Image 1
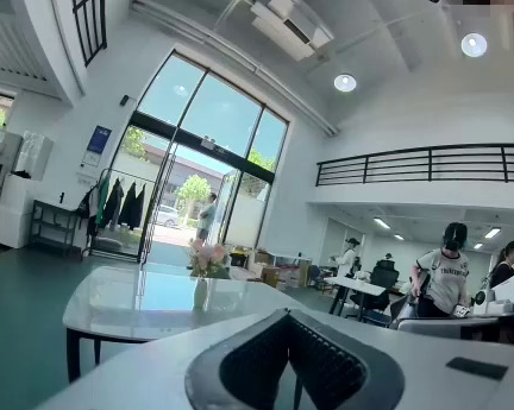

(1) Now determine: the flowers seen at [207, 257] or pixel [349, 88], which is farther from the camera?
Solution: pixel [349, 88]
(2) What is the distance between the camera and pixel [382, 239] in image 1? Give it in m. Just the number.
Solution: 6.13
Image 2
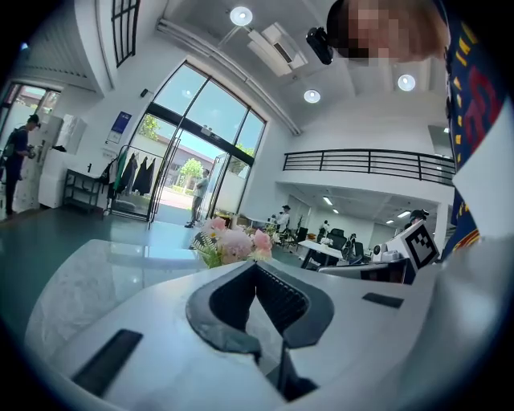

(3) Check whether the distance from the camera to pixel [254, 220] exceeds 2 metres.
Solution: Yep
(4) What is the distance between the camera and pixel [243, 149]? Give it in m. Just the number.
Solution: 3.97
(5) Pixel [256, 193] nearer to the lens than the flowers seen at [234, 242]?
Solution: Nope
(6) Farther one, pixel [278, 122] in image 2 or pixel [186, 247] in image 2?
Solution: pixel [278, 122] in image 2
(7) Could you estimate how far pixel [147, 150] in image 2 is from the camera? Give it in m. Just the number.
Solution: 2.16
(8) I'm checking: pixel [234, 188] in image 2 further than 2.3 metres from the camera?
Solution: Yep
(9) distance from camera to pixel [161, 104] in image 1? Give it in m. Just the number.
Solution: 3.45
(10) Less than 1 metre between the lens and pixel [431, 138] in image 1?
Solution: Nope
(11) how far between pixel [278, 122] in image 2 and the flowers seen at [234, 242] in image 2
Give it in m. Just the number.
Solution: 5.40
